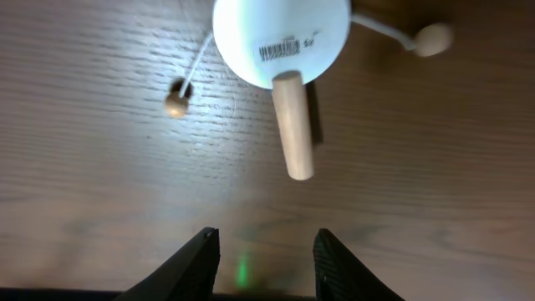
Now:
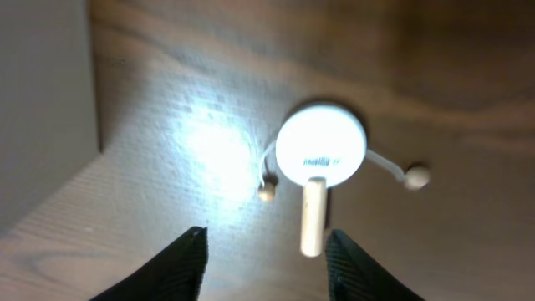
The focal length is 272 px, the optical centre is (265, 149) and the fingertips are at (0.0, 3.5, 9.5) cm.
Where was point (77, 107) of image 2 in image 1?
out of view
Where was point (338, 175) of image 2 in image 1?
[318, 63]
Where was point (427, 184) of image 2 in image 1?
[448, 48]
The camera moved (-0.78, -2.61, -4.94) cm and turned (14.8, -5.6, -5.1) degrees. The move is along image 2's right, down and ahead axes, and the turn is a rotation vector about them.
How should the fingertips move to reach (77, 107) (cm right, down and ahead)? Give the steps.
In image 1: out of view, so can't triangulate
Estimated depth ≈ 15.1 cm
Right of the camera = (x − centre x) × depth / focal length = (77 − 265) × 15.1 / 272 = -10.4 cm
Down from the camera = (y − centre y) × depth / focal length = (107 − 149) × 15.1 / 272 = -2.3 cm
Offset = (right, down, depth) − fingertips = (-10.4, -2.3, 15.1) − (0.0, 3.5, 9.5) = (-10.4, -5.8, 5.6) cm
Would the fingertips close on that exact spot? no
